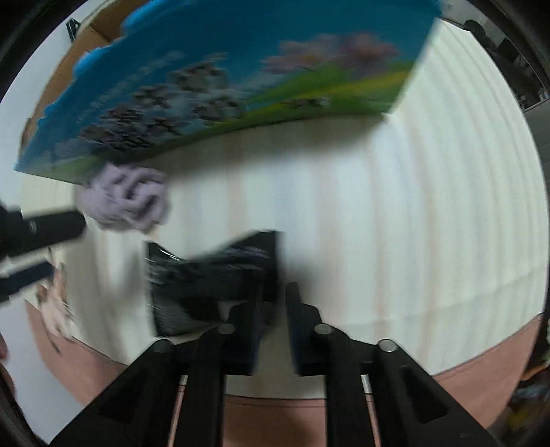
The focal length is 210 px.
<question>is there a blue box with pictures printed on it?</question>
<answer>yes, near the top</answer>
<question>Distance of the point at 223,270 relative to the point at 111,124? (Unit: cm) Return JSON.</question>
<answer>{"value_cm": 12.6}</answer>
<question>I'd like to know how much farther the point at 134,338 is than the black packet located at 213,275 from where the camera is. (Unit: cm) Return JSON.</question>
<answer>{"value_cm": 3.0}</answer>
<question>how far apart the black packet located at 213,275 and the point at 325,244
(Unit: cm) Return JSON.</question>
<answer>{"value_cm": 7.3}</answer>
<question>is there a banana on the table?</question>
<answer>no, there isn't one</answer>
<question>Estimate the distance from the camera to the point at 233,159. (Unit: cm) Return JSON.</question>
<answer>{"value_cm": 14.3}</answer>
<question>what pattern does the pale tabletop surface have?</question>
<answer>faint stripes</answer>
